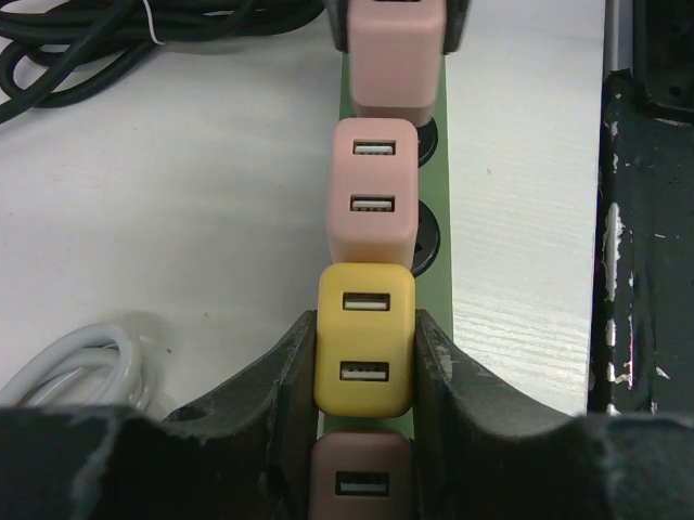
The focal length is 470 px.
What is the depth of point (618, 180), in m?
0.221
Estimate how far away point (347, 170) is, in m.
0.134
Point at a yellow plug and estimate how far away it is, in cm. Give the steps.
Location: (367, 300)
Endpoints: (362, 416), (367, 263)
Apparent span = √((367 - 362)² + (416 - 263)²) = 153 px
Real span ≈ 3.9 cm
Depth = focal length · real span / apparent span = 470 · 3.9 / 153 = 12.0 cm
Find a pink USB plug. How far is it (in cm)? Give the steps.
Location: (373, 205)
Endpoints: (330, 191), (418, 194)
Apparent span = √((418 - 330)² + (194 - 191)²) = 88 px
Real span ≈ 2.5 cm
Depth = focal length · real span / apparent span = 470 · 2.5 / 88 = 13.4 cm
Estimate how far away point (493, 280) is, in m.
0.206
